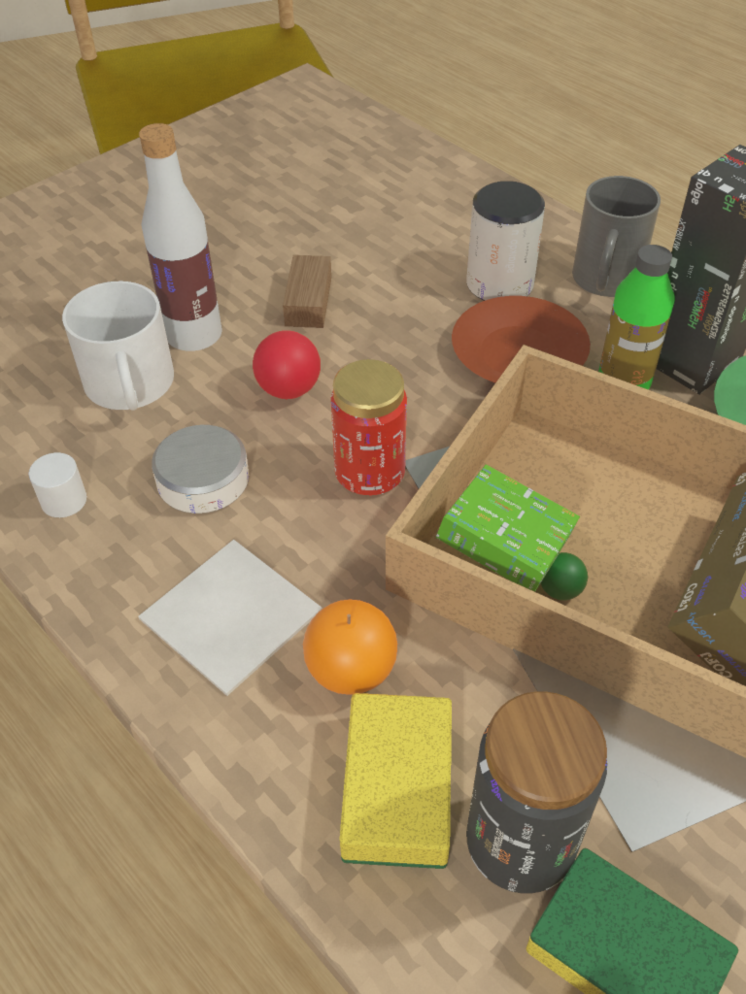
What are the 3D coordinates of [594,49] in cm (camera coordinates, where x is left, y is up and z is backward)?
(-61.9, 124.8, -283.9)

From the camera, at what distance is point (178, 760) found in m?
0.766

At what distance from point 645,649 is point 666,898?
169 millimetres

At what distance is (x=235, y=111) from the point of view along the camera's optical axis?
1.370 meters

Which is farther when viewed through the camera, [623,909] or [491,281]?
[491,281]

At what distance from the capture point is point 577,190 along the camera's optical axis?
7.870 ft

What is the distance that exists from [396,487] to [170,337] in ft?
0.999

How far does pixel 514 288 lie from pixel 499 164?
1.514 metres

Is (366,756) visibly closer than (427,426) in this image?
Yes

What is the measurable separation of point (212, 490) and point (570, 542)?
318 millimetres

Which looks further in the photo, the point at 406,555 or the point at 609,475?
the point at 609,475

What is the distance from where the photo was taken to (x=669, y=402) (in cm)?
90.0

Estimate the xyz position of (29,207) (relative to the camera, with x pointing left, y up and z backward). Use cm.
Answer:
(41.5, 35.1, -123.0)

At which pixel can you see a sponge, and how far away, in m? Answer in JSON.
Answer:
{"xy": [397, 781], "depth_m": 0.713}

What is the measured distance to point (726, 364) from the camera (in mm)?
1016

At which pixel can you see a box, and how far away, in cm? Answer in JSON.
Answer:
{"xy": [507, 527], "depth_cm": 81.0}

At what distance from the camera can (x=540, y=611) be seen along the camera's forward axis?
768 millimetres

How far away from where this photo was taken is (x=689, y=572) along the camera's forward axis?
0.870m

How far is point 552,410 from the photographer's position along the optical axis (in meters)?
0.977
